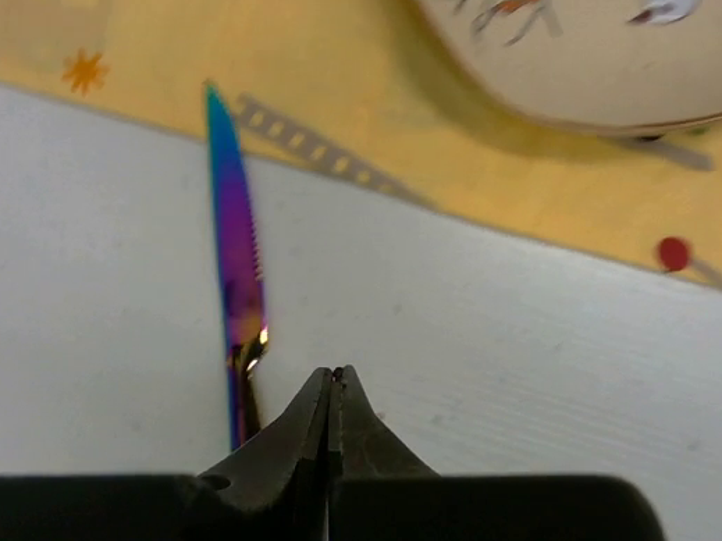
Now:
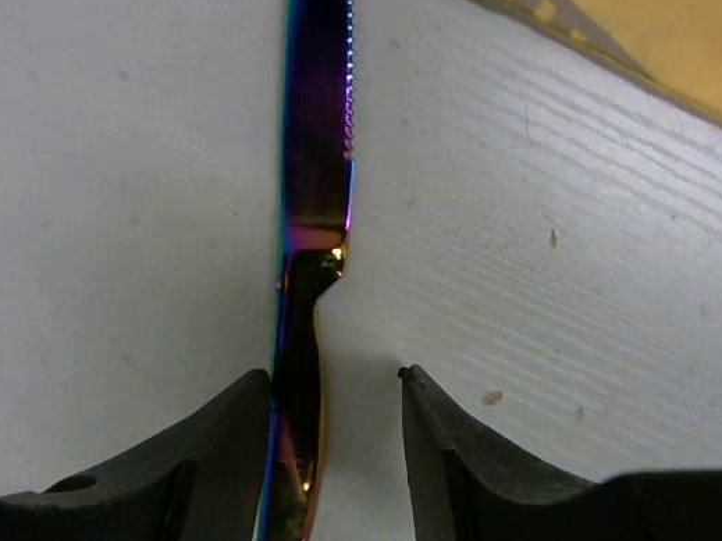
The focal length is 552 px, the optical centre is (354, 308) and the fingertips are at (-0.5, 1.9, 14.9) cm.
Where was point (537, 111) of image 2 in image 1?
[373, 234]
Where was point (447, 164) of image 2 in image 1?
[323, 272]
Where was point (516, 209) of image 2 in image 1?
[371, 291]
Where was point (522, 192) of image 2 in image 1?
[373, 281]
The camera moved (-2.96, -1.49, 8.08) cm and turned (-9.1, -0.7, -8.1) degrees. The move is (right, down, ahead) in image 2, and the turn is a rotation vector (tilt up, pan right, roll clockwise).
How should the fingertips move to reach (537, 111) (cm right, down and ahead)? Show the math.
Match in image 1: (373, 234)
Lens distortion: small
With the camera's turn undone = (373, 234) rotated by (9.1, 0.7, 8.1) degrees = (397, 146)
Shift in x = 397 - 537 = -140 px
Pixels from centre = 397 - 354 = 43 px
Depth = (focal length * move right - pixels from centre * move ahead) / shift = (552 * (-2.96) - 43 * 8.08) / (-140) = (-1633.92 - 347.44) / (-140) = -1981.36 / (-140) = 14.2 cm
Right of the camera = (x - centre x) * depth / focal length = (537 - 354) * 14.2 / 552 = 4.7 cm
Down from the camera = (y - centre y) * depth / focal length = (111 - 308) * 14.2 / 552 = -5.1 cm
From the fingertips = (right, down, depth) - fingertips = (4.7, -5.1, 14.2) - (-0.5, 1.9, 14.9) = (5.2, -7.0, -0.7) cm
Between the fingers? no
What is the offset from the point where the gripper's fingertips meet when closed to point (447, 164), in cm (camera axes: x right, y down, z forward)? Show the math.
Match in image 1: (323, 272)
Lens distortion: small
With the camera's turn undone = (323, 272) rotated by (9.1, 0.7, 8.1) degrees = (341, 179)
Shift in x = 341 - 447 = -106 px
Pixels from centre = 341 - 354 = -13 px
Depth = (focal length * move right - pixels from centre * move ahead) / shift = (552 * (-2.96) - (-13) * 8.08) / (-106) = (-1633.92 - (-105.04)) / (-106) = -1528.88 / (-106) = 14.4 cm
Right of the camera = (x - centre x) * depth / focal length = (447 - 354) * 14.4 / 552 = 2.4 cm
Down from the camera = (y - centre y) * depth / focal length = (164 - 308) * 14.4 / 552 = -3.8 cm
From the fingertips = (right, down, depth) - fingertips = (2.4, -3.8, 14.4) - (-0.5, 1.9, 14.9) = (2.9, -5.7, -0.5) cm
Between the fingers? no
